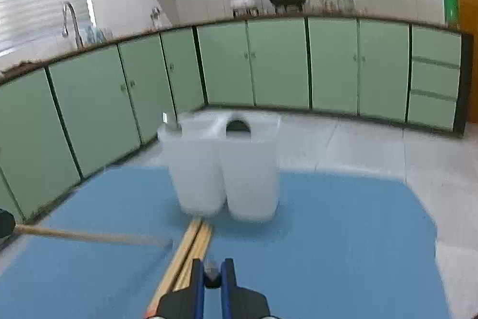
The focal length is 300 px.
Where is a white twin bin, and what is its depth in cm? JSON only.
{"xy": [214, 165], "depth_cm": 36.7}
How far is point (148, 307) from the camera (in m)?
0.29
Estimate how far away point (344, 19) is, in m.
1.52
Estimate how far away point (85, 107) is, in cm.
147.4
